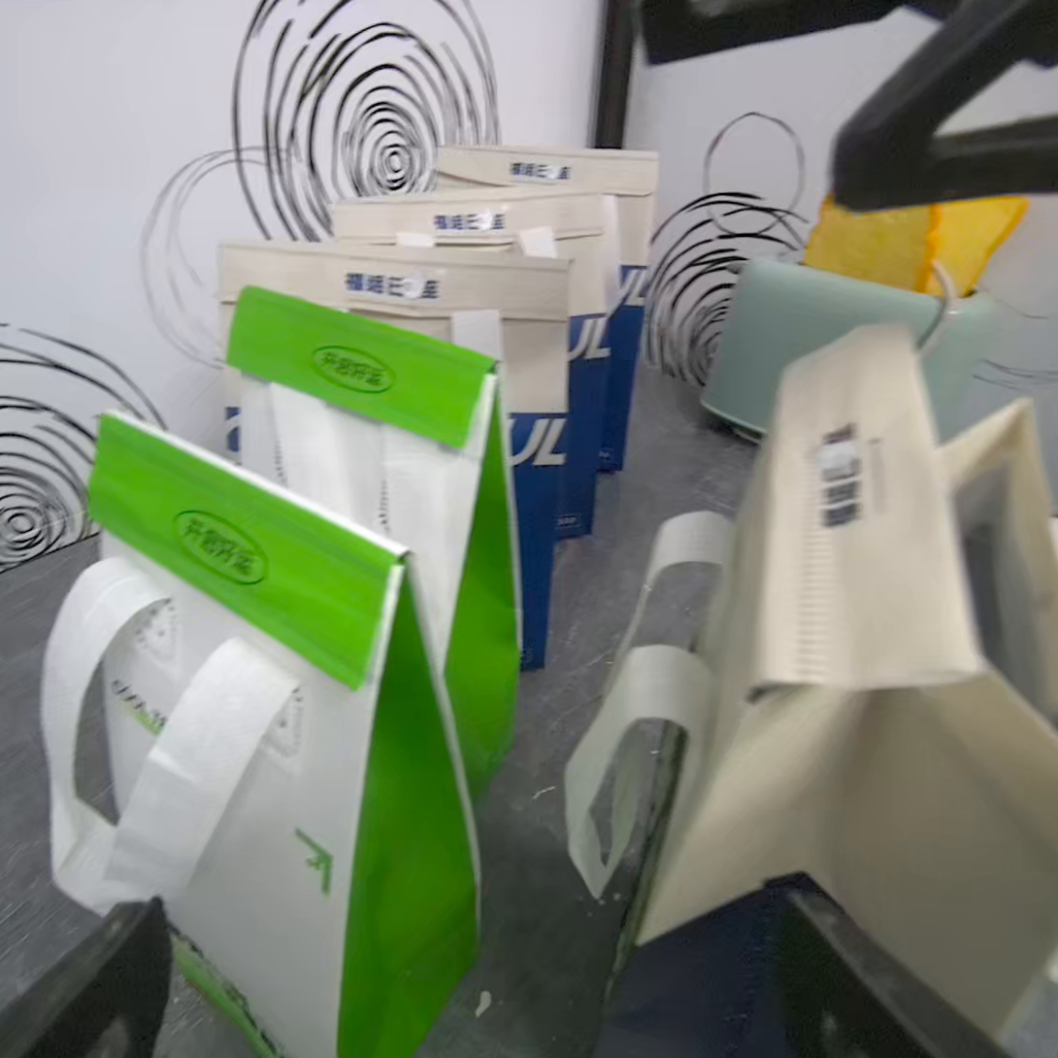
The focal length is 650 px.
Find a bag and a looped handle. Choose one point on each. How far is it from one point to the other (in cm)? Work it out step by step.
Bag: pixel (295, 826), depth ≈ 18.6 cm
Looped handle: pixel (134, 858), depth ≈ 19.3 cm
Offset in the image plane ≈ 5.1 cm
Depth offset = 19.3 - 18.6 = 0.7 cm
Total distance = √(offset in the image plane² + depth offset²) = √(5.1² + 0.7²) = 5.1 cm
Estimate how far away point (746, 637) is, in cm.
12.5
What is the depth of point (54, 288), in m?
0.553
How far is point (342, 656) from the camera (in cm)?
15.3
